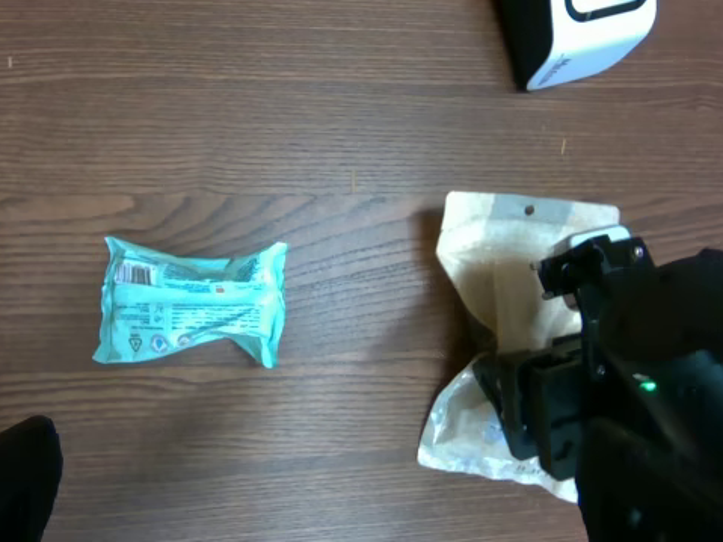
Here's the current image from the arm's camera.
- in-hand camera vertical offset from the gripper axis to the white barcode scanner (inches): up by 2.8
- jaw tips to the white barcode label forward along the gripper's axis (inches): 8.6
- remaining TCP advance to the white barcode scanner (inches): 12.4
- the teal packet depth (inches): 12.6
